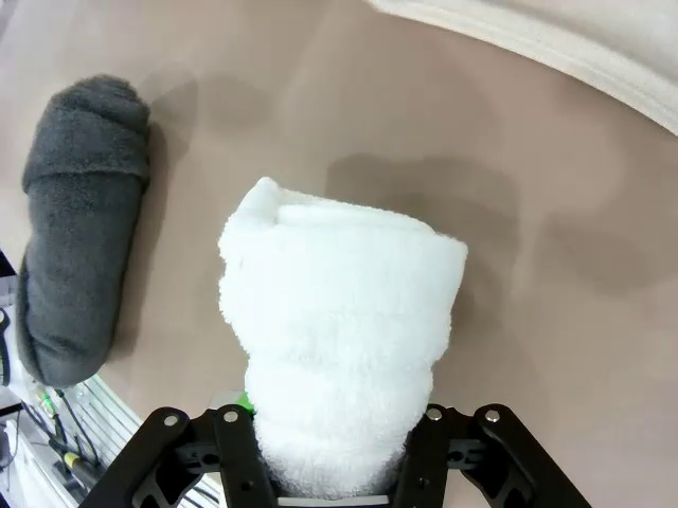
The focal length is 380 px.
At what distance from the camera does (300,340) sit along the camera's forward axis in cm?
9.0

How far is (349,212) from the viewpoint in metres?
0.097

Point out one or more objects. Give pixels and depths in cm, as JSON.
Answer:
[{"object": "roll", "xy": [339, 329], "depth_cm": 9.0}, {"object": "gray towel", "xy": [77, 227], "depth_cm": 18.1}]

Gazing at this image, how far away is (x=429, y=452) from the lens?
0.284ft

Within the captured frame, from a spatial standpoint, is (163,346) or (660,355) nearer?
(660,355)

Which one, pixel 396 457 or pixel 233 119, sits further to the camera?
pixel 233 119

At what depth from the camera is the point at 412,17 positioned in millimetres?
159

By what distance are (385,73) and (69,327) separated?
0.764 ft

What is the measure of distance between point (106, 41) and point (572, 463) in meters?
0.436

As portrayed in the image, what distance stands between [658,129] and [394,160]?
12.9 centimetres

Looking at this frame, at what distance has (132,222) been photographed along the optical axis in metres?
0.220

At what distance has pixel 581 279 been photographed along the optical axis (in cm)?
14.7

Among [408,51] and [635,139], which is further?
[408,51]

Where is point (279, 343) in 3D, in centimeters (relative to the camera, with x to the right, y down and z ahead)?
(-1.5, 2.0, 9.1)

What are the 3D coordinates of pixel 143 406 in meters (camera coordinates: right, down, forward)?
(-0.153, 0.114, 0.258)

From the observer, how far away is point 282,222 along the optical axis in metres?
0.096

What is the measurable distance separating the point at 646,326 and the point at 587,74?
11.7cm

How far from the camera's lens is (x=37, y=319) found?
19.1cm
